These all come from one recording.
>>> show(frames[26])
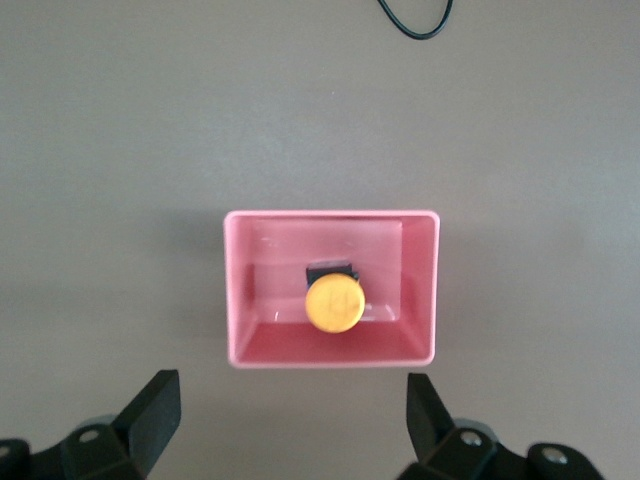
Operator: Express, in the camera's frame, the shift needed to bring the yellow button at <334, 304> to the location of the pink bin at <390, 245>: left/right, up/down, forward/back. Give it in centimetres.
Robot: right by 5.1cm, up by 3.8cm, forward by 7.8cm
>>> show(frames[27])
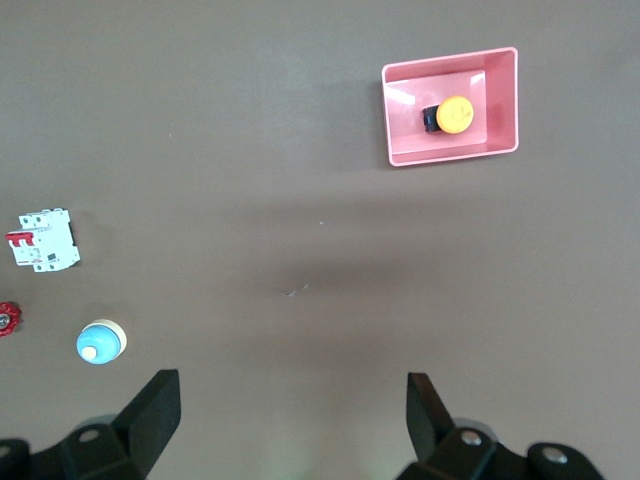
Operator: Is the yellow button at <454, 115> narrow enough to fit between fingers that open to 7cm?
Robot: yes
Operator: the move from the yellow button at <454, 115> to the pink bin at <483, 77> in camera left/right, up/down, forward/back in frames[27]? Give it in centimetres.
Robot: right by 5.8cm, up by 6.8cm, forward by 6.2cm
